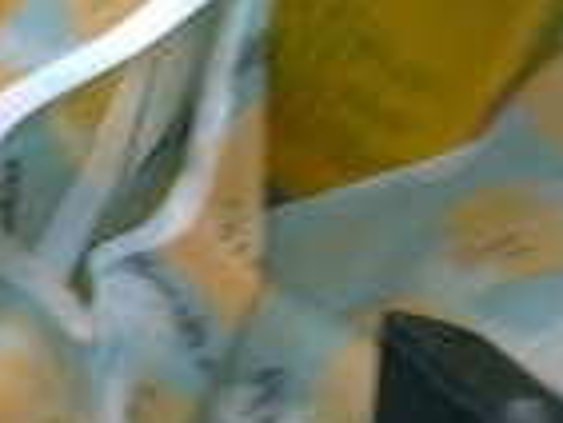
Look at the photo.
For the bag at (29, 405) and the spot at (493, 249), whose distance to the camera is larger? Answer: The spot at (493, 249).
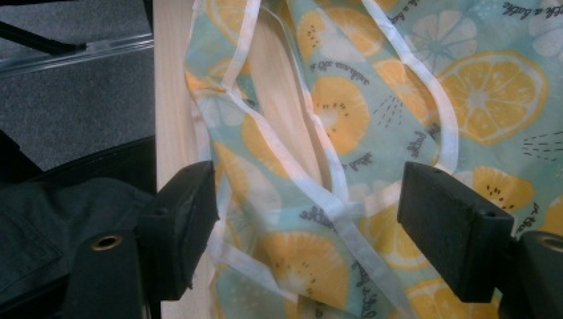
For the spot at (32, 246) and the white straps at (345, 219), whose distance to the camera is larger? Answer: The spot at (32, 246).
